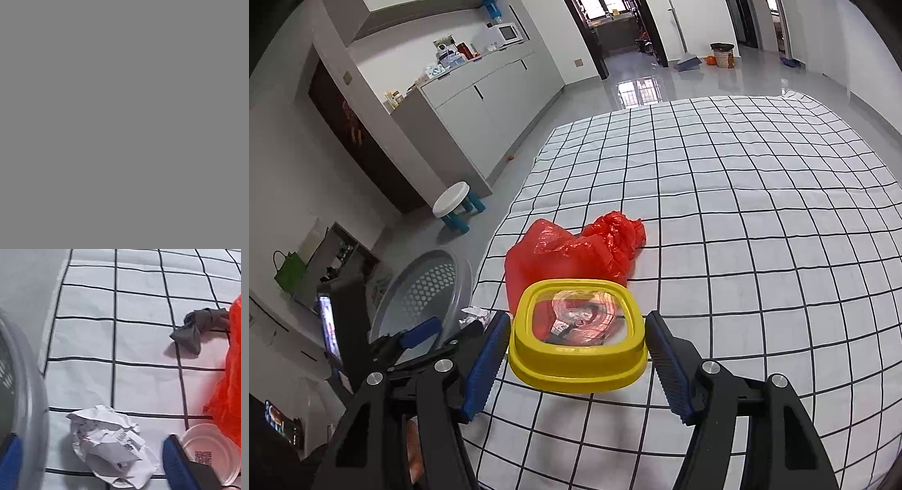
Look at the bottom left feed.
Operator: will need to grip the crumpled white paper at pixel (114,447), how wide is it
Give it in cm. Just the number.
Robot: 3
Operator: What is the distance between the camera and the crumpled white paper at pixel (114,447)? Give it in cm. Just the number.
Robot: 13
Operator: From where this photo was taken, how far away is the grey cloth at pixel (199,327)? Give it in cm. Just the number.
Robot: 19
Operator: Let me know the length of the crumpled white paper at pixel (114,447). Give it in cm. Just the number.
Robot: 5
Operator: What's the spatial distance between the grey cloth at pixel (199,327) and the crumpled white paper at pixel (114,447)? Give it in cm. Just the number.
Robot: 12
